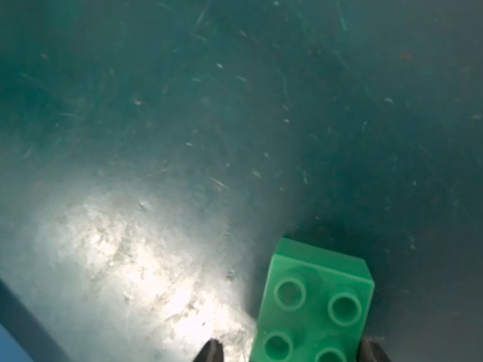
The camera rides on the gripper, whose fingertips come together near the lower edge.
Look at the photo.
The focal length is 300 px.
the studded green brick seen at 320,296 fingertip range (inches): 1.0
